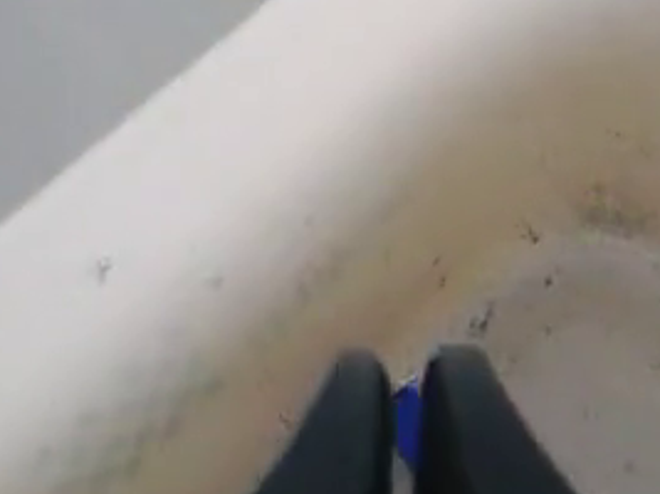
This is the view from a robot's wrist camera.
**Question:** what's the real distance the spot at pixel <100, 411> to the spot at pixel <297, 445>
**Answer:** 18.9cm

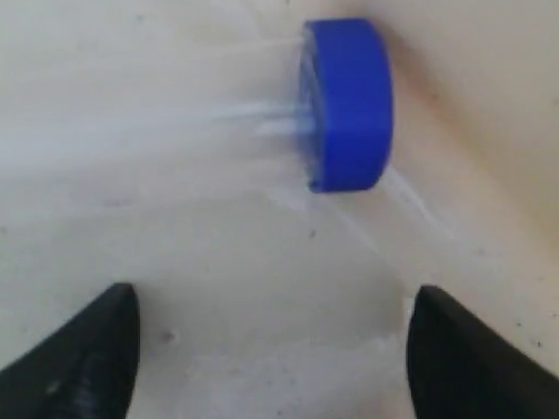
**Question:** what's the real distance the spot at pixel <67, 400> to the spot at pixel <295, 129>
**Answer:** 7.1cm

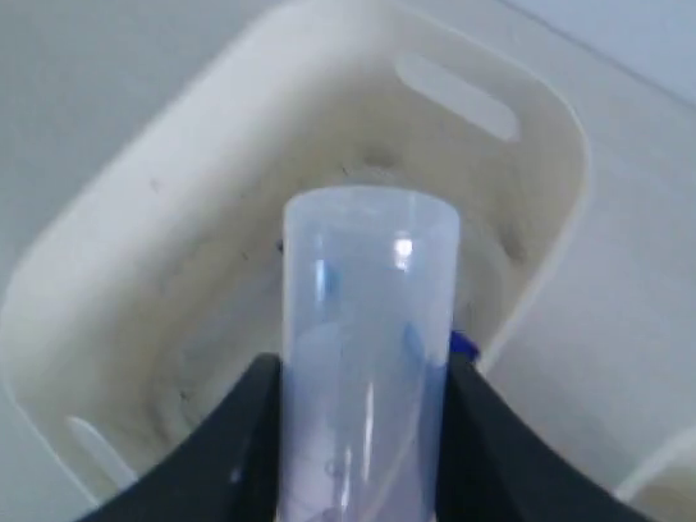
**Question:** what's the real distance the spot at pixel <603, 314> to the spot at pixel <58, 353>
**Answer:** 30.1cm

